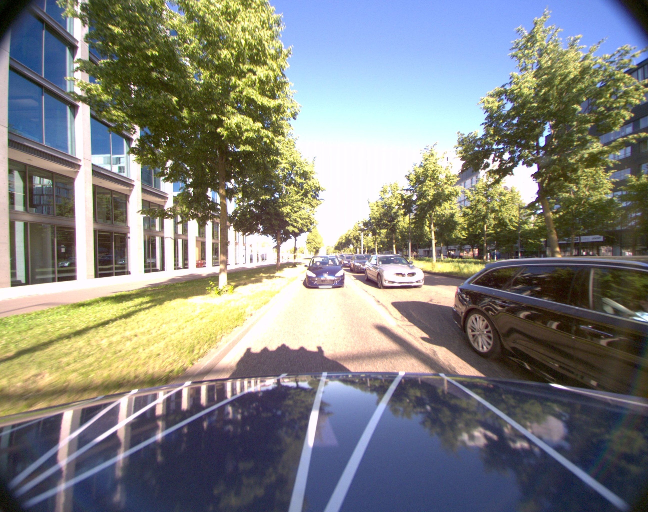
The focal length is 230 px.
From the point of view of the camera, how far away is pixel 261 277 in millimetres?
15601

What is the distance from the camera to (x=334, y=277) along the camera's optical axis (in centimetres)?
946

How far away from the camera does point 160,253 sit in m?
22.6

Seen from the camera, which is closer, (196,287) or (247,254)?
(196,287)

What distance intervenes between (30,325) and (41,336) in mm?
2115

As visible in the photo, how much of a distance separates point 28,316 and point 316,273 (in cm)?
877

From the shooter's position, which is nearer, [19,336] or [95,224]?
[19,336]

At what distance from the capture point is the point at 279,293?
908cm

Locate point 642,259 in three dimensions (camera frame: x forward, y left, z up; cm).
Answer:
(3221, -4485, -13)

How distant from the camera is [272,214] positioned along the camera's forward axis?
1607cm

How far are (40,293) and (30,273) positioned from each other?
5.01 m

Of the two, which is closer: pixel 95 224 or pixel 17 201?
pixel 17 201

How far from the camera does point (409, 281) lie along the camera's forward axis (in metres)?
9.08

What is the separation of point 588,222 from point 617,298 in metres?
38.7

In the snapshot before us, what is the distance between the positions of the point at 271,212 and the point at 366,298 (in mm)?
9962

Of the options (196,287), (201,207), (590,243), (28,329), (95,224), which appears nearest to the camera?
(28,329)

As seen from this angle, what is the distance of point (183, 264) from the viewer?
28740 millimetres

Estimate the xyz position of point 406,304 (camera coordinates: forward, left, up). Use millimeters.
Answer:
(7406, -2658, -1502)

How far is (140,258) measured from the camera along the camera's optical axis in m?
17.7

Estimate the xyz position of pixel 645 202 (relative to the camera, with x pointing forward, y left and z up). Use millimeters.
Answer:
(21545, -30345, 5270)

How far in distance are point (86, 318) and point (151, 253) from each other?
18696mm

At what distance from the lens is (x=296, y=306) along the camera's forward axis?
731cm

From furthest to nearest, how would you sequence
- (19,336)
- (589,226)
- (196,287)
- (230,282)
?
(589,226), (230,282), (196,287), (19,336)
